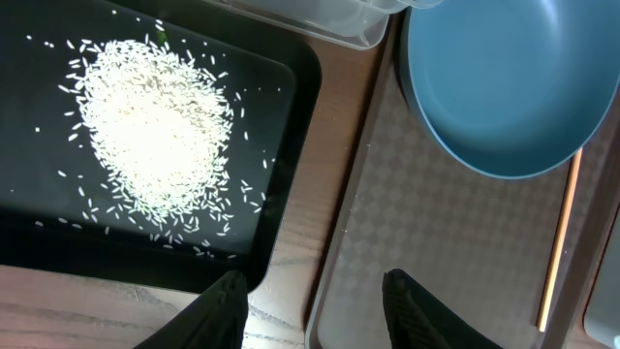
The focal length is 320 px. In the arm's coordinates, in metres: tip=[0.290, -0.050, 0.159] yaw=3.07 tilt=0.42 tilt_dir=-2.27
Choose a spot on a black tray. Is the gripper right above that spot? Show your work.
Black tray: pixel (269, 62)
Spot straight below the gripper: (258, 192)
Offset right in the picture ≈ 0.010 m
Offset up in the picture ≈ 0.102 m
Picture right, in the arm's axes = (cos(yaw), sin(yaw)) = (cos(3.07), sin(3.07)) = (-0.997, 0.072)
Picture up, in the arm's axes = (-sin(yaw), cos(yaw)) = (-0.072, -0.997)
Move = offset right · picture right + offset up · picture up = 0.010 · (-0.997, 0.072) + 0.102 · (-0.072, -0.997) = (-0.017, -0.101) m
New position = tip + move = (0.290, -0.050) + (-0.017, -0.101) = (0.273, -0.151) m
Distance to move = √((-0.017)² + (-0.101)²) = 0.102 m
Lined up (within 0.02 m)? 0.102 ≥ 0.02, so no
